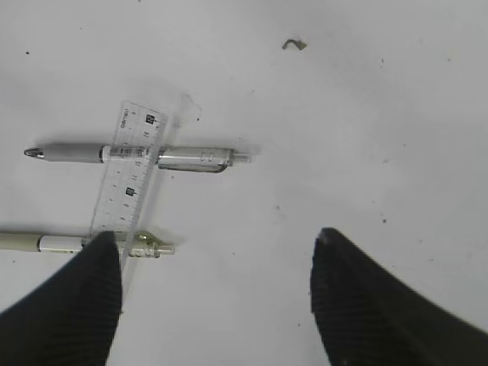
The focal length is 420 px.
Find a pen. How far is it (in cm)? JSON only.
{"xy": [188, 159], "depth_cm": 26.0}
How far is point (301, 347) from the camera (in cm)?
29.1
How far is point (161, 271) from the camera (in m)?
0.293
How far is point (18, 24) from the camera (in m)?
0.263
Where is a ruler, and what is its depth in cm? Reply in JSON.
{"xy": [141, 125], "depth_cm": 26.8}
